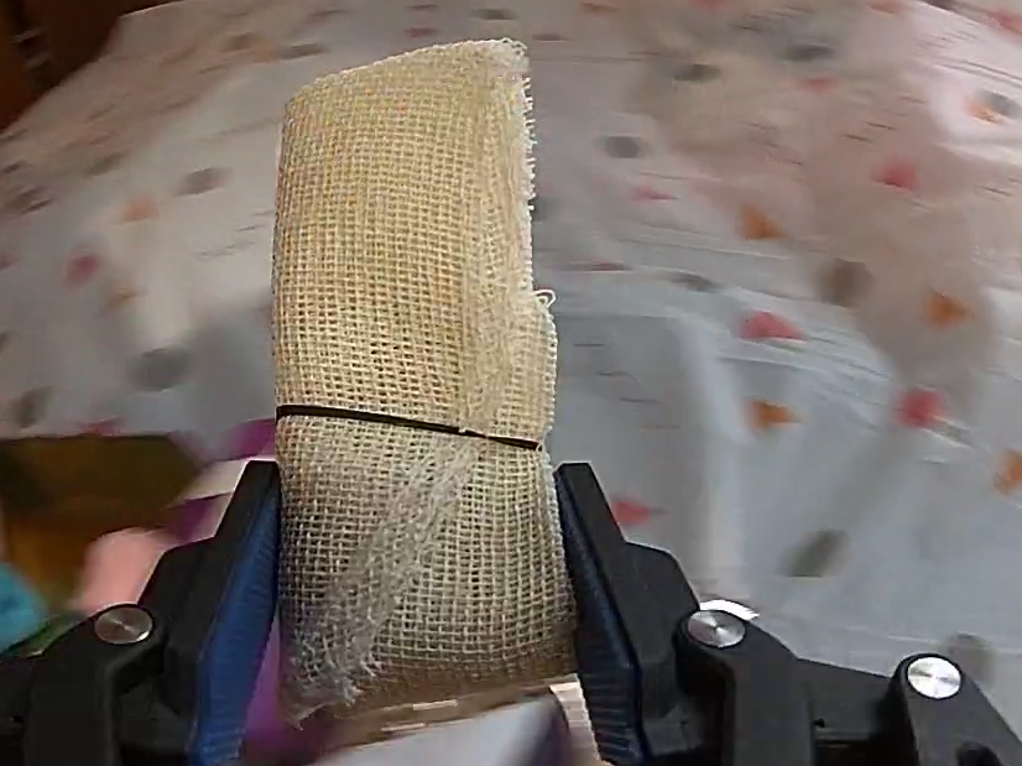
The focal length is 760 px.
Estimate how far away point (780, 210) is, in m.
0.479
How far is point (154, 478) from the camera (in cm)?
35.0
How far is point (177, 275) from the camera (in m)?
0.498
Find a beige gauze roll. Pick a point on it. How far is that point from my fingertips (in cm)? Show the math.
Where the fingertips would meet: pixel (422, 486), depth ≈ 12.9 cm
Beige gauze roll: pixel (422, 545), depth ≈ 10.4 cm
Ahead = object depth - fingertip depth = 10.4 - 12.9 = -2.5 cm
Right of the fingertips ≈ 0.0 cm
Down from the fingertips ≈ 0.2 cm
Straight-line distance = √(ahead² + right² + down²) = √((-2.5)² + 0.0² + 0.2²) = 2.5 cm
